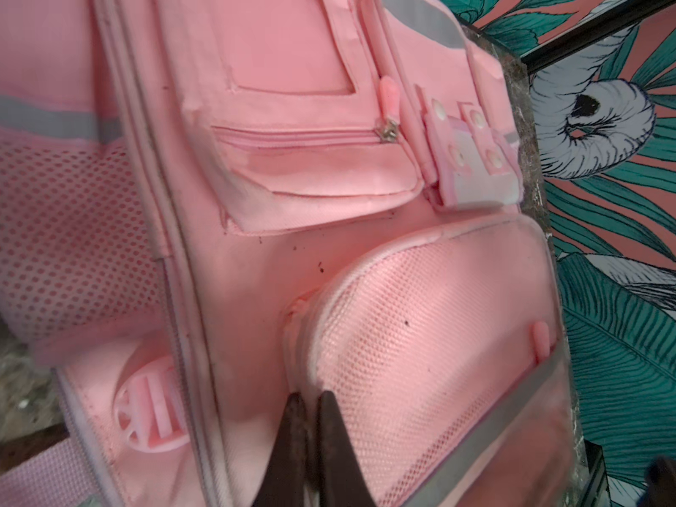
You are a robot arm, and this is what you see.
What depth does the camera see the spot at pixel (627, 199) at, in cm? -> It's 55.2 cm away.
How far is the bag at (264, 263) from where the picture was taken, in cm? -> Close to 9.8 cm.
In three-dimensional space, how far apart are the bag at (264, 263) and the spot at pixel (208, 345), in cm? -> It's about 3.0 cm.
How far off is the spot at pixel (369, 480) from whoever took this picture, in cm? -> Roughly 10.1 cm from the viewpoint.
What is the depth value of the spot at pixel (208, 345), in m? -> 0.086 m or so.
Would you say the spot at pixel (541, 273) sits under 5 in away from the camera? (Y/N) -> N
